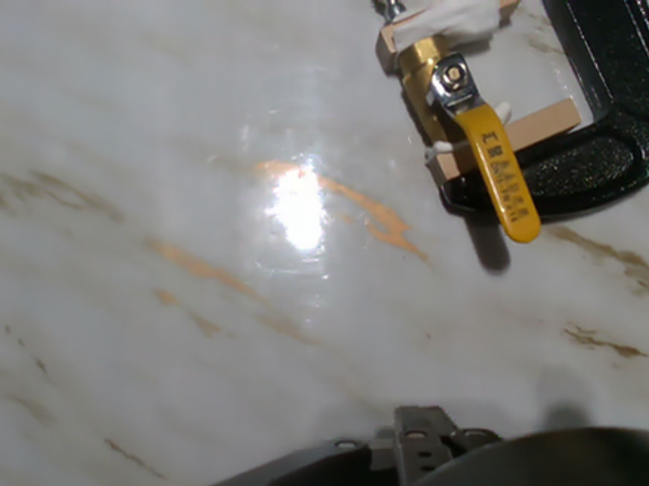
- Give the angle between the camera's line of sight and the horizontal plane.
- 84°
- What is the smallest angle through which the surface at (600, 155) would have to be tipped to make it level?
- 4°
